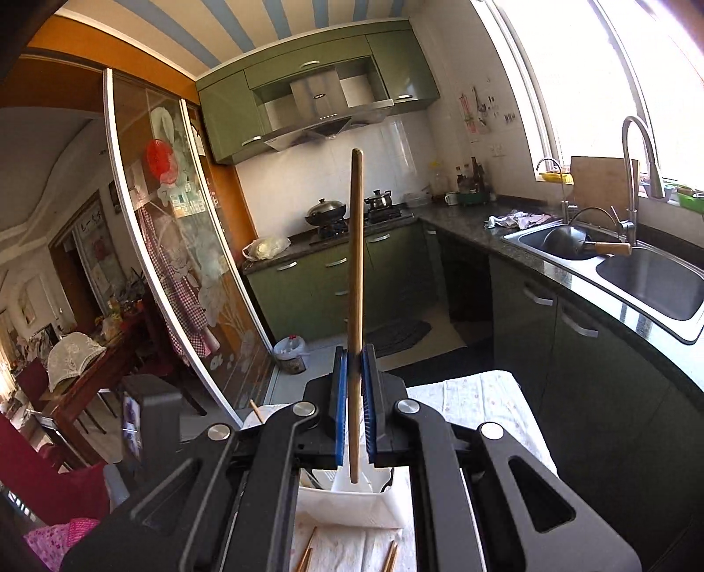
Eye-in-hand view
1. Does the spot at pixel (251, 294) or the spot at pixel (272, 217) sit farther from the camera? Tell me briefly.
The spot at pixel (272, 217) sits farther back.
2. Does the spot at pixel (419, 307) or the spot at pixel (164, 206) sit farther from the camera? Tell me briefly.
The spot at pixel (419, 307) sits farther back.
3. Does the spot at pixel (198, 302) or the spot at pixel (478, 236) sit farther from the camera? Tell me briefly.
The spot at pixel (198, 302) sits farther back.
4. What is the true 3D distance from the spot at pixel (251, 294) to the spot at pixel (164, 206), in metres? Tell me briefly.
roughly 0.99 metres
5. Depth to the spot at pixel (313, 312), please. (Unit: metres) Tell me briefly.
Estimated at 2.01 metres.
